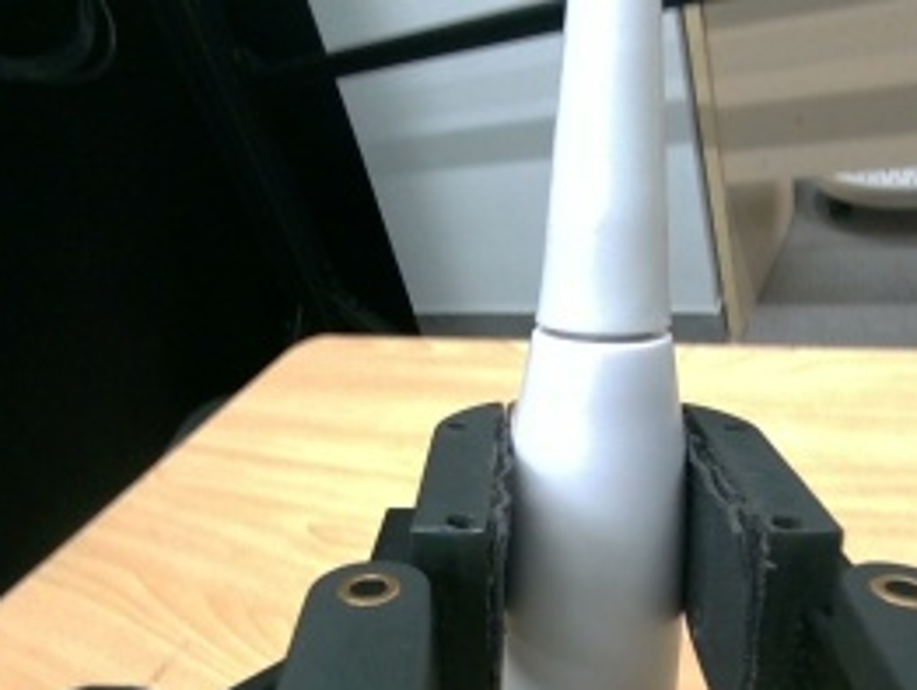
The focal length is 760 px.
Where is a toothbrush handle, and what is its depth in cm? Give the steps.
Position in the image: (596, 488)
Edge pixels: (512, 418), (680, 423)
Span in the image = sqrt((680 - 512)**2 + (423 - 418)**2) = 168 px
True span ~ 2.0 cm
Distance from the camera = focal length * true span / span in the image = 760 * 2.0 / 168 = 9.0 cm
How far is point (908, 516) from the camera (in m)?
0.301
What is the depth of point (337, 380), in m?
0.524
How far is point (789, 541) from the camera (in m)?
0.072
